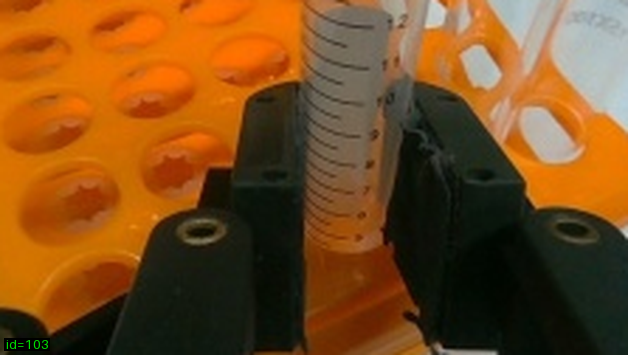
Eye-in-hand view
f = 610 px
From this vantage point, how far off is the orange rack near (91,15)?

14.6 centimetres

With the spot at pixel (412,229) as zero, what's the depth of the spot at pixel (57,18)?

6.1 centimetres

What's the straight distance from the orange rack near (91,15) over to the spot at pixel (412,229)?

10.3 centimetres

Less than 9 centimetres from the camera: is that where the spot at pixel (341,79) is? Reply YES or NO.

YES

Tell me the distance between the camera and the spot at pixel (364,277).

9.3 centimetres

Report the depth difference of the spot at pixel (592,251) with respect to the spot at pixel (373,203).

-2.1 centimetres

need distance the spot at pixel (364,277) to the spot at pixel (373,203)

1.2 centimetres

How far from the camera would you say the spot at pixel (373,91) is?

7.4 centimetres

